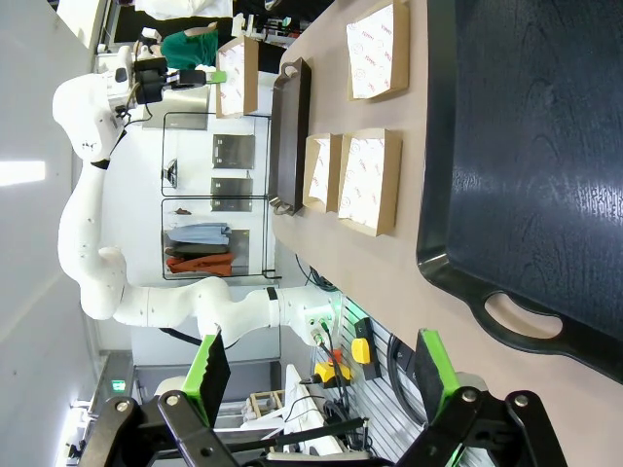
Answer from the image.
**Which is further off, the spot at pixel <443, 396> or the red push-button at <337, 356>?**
The red push-button at <337, 356>.

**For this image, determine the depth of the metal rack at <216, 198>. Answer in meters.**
4.027 m.

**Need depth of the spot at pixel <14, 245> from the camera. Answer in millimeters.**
1941 mm.

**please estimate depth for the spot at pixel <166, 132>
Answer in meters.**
3.713 m.

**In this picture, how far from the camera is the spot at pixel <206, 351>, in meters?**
0.112 m.

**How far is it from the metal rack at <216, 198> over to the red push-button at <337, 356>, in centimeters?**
343.1 cm.

